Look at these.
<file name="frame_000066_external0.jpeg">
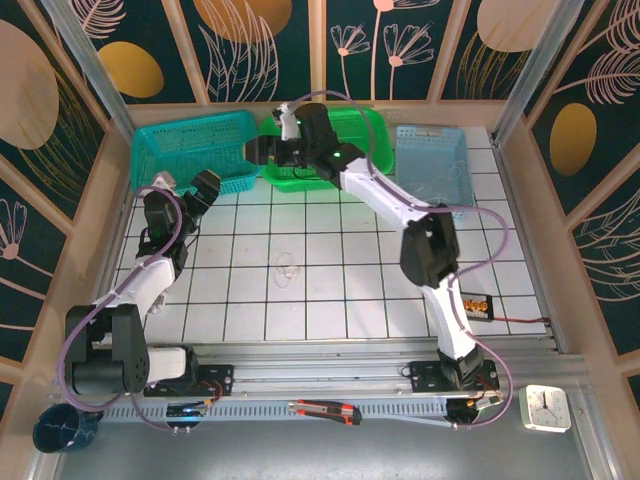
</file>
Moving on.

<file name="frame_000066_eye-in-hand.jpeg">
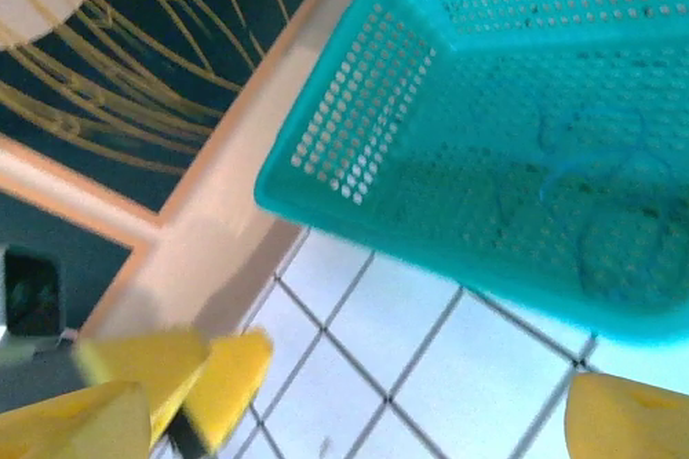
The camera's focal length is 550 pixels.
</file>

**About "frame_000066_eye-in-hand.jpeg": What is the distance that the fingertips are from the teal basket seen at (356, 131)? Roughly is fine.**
Something like 41 centimetres.

